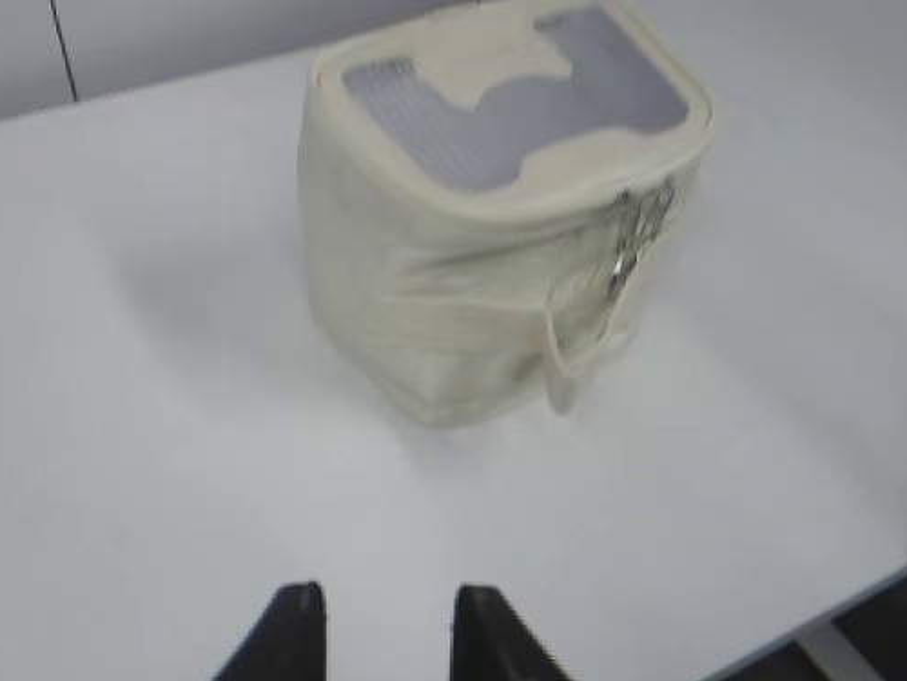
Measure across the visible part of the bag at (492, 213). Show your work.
True size ≈ 19.2 cm
Edge pixels: (300, 213), (679, 213)
Apparent size = 679 - 300 = 379 px
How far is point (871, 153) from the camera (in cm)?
65.4
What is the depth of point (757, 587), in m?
0.414
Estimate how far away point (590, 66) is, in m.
0.451
